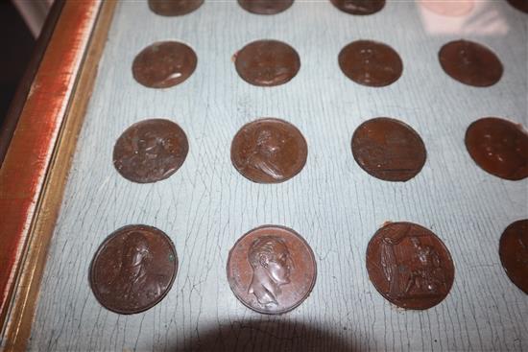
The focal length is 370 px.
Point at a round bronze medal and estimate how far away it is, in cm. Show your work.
Position in the image: (133, 269)
Endpoints: (102, 304), (164, 234)
Span in the image = sqrt((164 - 102)**2 + (304 - 234)**2) = 94 px
Real span ~ 4.1 cm
Depth = focal length * real span / span in the image = 370 * 4.1 / 94 = 16.1 cm
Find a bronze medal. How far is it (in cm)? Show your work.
Position in the image: (272, 269)
Endpoints: (228, 257), (314, 282)
Span in the image = sqrt((314 - 228)**2 + (282 - 257)**2) = 90 px
Real span ~ 4.0 cm
Depth = focal length * real span / span in the image = 370 * 4.0 / 90 = 16.4 cm
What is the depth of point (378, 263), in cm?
16.8
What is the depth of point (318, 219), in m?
0.18
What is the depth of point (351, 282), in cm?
16.6
